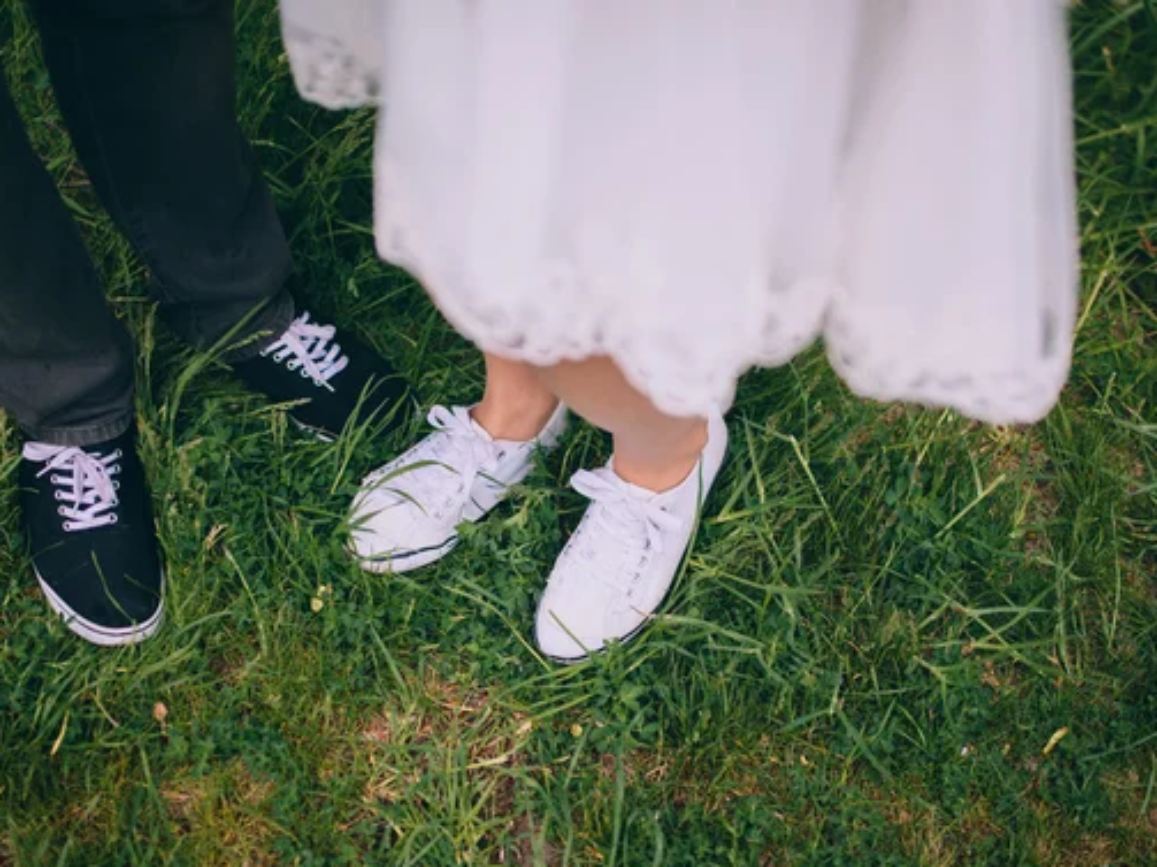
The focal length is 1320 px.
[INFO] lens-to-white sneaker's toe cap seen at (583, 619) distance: 1077 millimetres
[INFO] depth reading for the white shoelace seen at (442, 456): 1130 millimetres
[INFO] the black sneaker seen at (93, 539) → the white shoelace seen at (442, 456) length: 297 millimetres
